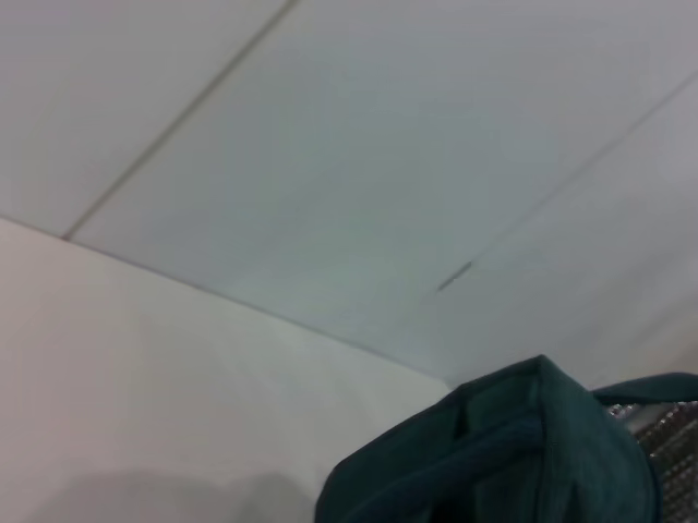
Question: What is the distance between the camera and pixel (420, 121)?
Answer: about 47.4 centimeters

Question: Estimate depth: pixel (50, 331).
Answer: about 33.3 centimeters

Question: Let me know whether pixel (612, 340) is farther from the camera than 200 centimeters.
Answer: no

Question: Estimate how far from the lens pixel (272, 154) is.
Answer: about 42.7 centimeters

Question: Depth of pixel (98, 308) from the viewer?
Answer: about 37.9 centimeters

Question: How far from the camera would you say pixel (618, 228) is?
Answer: about 80.2 centimeters

